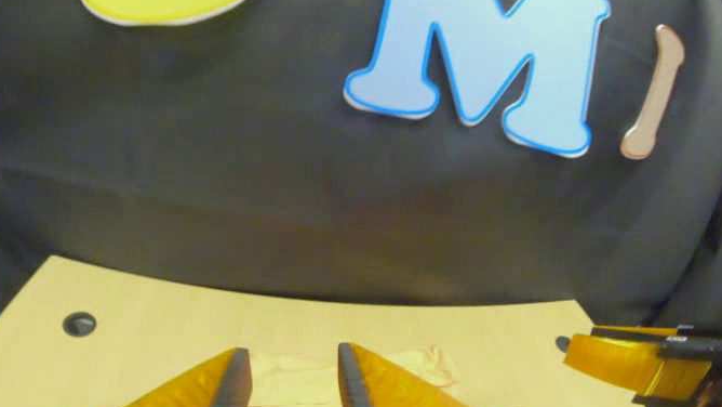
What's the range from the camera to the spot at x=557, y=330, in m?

0.700

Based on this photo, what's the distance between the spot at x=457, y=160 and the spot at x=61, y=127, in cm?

65.2

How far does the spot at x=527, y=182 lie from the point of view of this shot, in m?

0.574

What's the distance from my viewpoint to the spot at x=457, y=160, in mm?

532

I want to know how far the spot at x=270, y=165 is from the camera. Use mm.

488

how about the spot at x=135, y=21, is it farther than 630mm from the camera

Nope

